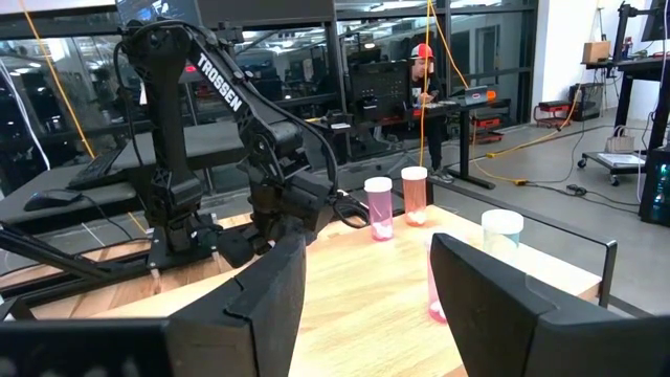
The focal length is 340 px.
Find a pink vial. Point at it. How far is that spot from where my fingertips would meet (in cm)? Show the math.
Where the fingertips would meet: at (375, 245), depth: about 10.9 cm
Pink vial: at (378, 184), depth: about 33.9 cm
Ahead = object depth - fingertip depth = 33.9 - 10.9 = 23.0 cm
Right of the fingertips: about 2.6 cm
Down from the fingertips: about -2.1 cm
Total distance = sqrt(ahead^2 + right^2 + down^2) = sqrt(23.0^2 + 2.6^2 + (-2.1)^2) = 23.2 cm
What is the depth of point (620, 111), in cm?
310.5
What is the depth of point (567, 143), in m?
3.90
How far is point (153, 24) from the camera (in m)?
0.47
